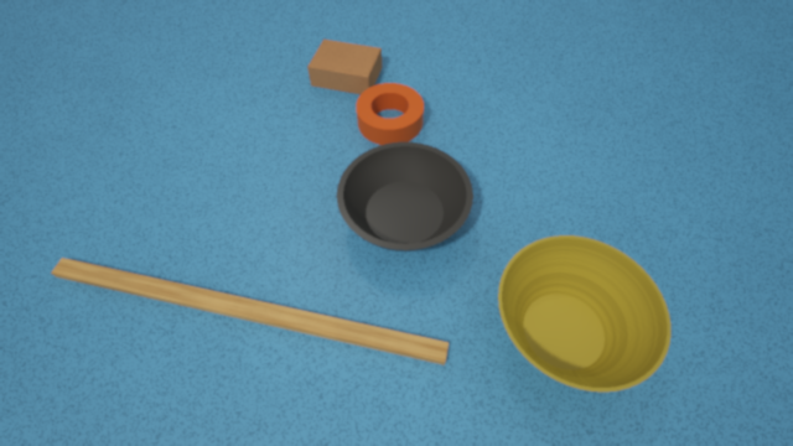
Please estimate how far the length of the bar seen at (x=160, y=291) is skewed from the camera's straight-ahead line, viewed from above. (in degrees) 76
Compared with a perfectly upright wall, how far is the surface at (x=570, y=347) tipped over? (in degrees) 90
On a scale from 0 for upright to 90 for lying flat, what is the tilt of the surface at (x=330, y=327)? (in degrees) 90
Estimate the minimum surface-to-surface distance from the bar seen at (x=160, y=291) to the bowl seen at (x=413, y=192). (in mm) 50
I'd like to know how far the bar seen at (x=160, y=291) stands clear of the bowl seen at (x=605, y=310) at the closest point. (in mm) 40
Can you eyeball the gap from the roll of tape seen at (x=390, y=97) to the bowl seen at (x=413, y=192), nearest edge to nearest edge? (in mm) 29
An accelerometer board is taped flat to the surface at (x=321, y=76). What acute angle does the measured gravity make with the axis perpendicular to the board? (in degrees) 89
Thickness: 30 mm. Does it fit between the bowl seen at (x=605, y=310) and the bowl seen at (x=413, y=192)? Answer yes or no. Yes
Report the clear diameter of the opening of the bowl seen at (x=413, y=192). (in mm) 86
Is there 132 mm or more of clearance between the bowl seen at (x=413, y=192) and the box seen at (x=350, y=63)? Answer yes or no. No
